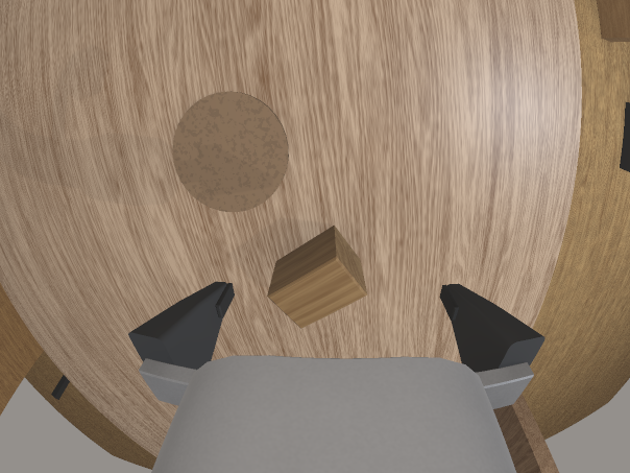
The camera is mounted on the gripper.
Q1. You're trying to reach the coaster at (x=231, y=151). Move left or right?
A1. left

Q2. You're trying to reach the spot at (x=66, y=240). Move left or right?
A2. left

Q3. You're trying to reach the block. Move left or right?
A3. left

